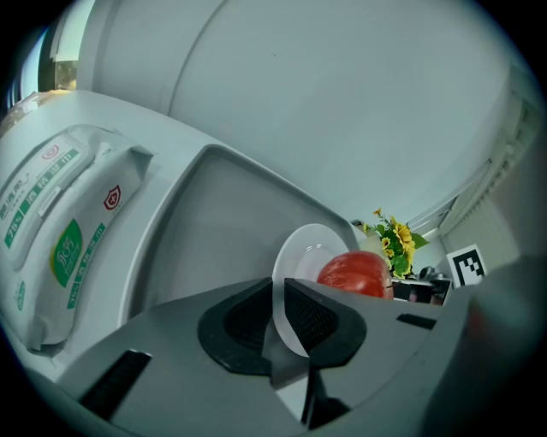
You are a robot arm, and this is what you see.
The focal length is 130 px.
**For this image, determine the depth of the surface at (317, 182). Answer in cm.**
49.3 cm

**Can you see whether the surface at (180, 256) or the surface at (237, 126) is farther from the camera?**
the surface at (237, 126)

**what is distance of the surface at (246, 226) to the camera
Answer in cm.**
14.5 cm

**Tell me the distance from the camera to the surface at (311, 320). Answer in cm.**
6.8 cm

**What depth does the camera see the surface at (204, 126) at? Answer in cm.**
27.7 cm

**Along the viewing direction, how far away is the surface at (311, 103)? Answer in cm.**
26.0 cm

